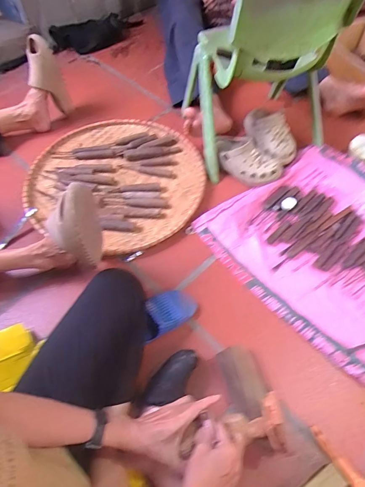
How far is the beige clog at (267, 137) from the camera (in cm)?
102.3
